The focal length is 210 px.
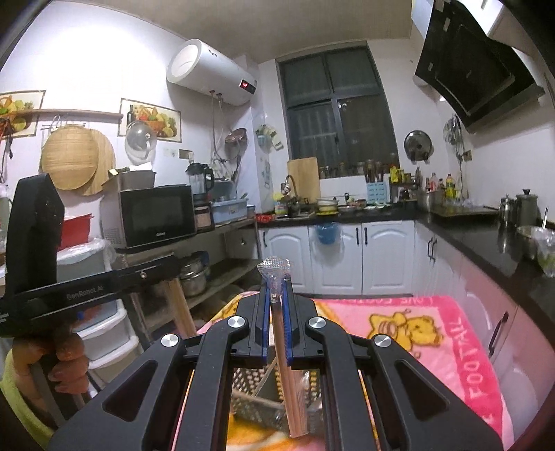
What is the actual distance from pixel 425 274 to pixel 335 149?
5.094ft

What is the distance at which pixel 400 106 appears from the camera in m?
1.587

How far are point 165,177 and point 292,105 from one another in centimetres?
164.4

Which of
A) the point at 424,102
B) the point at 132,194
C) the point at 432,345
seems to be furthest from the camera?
the point at 424,102

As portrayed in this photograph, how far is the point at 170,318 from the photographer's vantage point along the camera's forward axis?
92.4 cm

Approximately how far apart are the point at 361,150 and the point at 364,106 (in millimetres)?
510

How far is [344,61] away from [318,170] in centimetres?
141.8

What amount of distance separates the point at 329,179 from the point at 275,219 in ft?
2.397

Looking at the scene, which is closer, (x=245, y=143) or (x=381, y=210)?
(x=381, y=210)

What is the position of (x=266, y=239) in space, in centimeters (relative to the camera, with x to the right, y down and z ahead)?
(-7.3, 9.8, 178.6)

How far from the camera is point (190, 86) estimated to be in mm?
1362

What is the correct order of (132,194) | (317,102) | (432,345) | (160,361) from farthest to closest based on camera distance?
1. (317,102)
2. (132,194)
3. (432,345)
4. (160,361)

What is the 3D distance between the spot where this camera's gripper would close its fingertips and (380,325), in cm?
51.4

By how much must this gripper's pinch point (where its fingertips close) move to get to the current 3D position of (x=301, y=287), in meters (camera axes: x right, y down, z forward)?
(0.221, 0.468, 1.620)

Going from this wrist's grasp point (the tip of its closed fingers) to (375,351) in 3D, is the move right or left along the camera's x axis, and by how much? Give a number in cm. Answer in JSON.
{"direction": "right", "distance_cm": 3.5}

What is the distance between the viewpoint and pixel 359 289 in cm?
155.0

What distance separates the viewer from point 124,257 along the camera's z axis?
73.0 centimetres

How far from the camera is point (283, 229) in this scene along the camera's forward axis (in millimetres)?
1709

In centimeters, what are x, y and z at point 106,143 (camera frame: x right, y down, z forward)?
(-99.6, -49.5, 88.5)

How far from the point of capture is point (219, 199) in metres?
1.525

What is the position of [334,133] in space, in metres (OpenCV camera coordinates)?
(0.635, -1.009, 2.068)

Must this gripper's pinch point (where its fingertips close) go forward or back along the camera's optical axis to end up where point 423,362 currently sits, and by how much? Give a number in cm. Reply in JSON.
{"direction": "forward", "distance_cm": 17.9}

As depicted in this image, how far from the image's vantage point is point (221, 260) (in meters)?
1.886

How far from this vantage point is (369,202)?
1843mm

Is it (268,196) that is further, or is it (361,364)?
(268,196)

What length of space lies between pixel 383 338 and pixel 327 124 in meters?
2.398

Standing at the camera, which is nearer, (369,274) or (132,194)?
(132,194)
